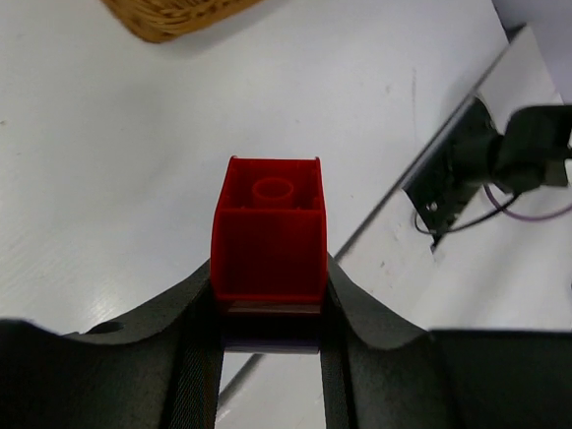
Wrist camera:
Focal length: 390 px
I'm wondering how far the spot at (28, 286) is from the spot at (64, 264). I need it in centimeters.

Approx. 2.8 centimeters.

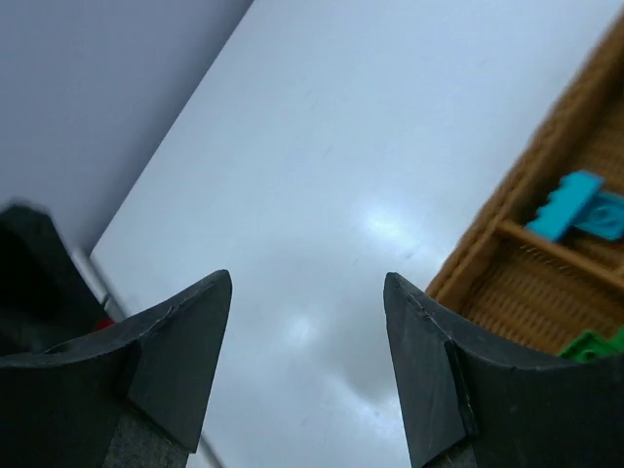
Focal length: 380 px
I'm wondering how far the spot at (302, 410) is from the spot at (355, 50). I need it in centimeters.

Approx. 46.8 centimeters.

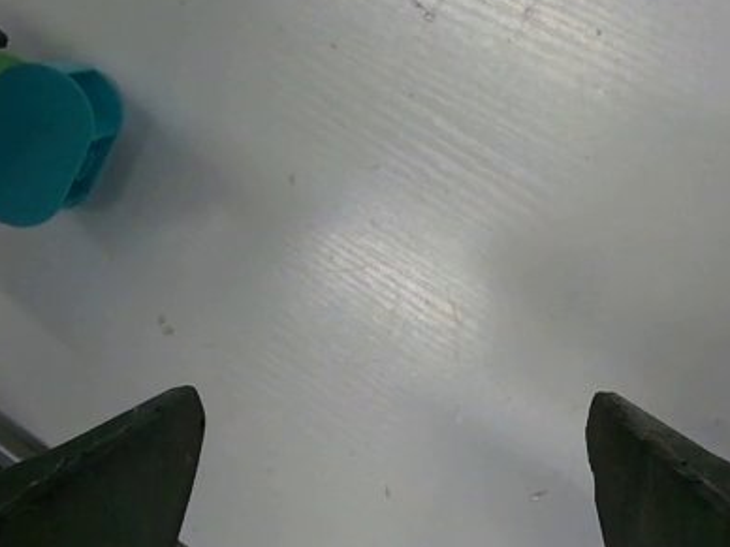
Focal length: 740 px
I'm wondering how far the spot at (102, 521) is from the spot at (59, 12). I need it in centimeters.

Approx. 26.5 centimeters.

